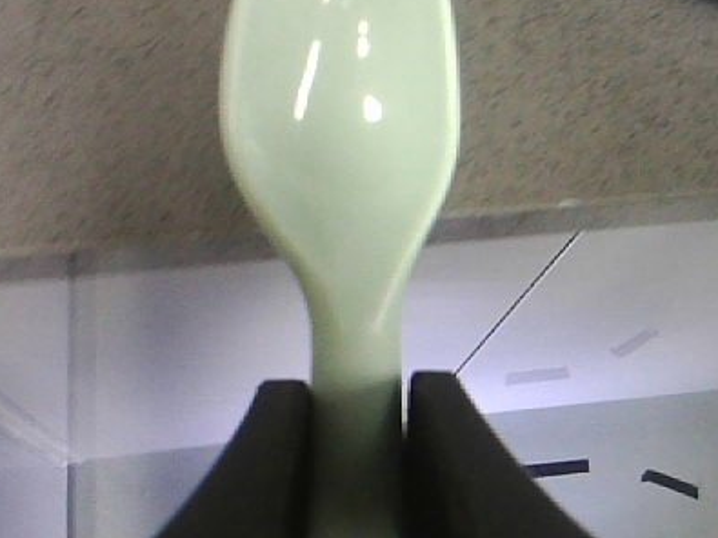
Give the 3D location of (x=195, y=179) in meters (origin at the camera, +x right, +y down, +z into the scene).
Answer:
(-0.080, -0.044, 0.435)

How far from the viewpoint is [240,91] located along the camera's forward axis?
0.129m

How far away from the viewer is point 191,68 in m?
0.457

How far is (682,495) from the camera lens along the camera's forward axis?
1.202 m

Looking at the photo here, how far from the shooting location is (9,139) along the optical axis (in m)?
0.436

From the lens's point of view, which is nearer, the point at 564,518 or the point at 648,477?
the point at 564,518

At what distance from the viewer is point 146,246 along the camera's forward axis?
43.3 centimetres

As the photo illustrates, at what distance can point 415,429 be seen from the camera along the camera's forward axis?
103 mm

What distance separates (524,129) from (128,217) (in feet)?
0.669

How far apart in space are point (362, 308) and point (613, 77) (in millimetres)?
396

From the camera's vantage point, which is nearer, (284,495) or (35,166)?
(284,495)

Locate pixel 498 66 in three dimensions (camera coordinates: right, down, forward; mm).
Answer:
(75, -108, 472)

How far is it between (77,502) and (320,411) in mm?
1094

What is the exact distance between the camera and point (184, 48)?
0.461 m

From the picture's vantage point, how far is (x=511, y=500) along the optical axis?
8.6 centimetres

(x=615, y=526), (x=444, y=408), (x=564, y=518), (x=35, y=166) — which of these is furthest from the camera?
(x=615, y=526)

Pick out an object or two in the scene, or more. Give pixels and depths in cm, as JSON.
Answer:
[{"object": "mint-green spoon", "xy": [340, 106], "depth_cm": 13.0}]

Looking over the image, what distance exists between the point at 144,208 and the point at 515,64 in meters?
0.208
